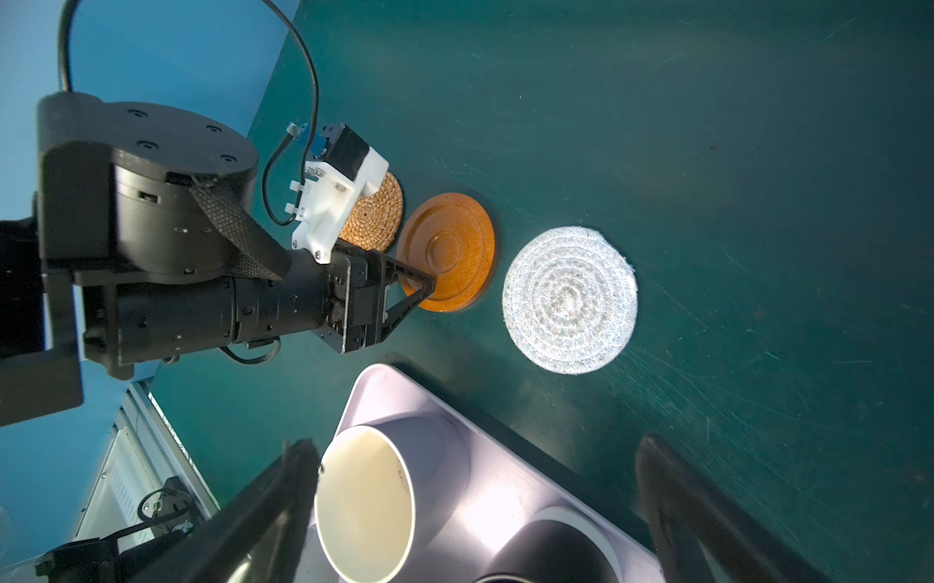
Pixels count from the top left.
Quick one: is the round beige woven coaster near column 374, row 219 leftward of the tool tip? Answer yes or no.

yes

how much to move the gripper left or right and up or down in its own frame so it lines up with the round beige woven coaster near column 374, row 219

10.2 cm to the left, 3.2 cm down

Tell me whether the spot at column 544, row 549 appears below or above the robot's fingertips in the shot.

below

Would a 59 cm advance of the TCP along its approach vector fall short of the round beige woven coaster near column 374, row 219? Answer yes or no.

no

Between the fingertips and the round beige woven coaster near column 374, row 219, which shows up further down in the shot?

the fingertips

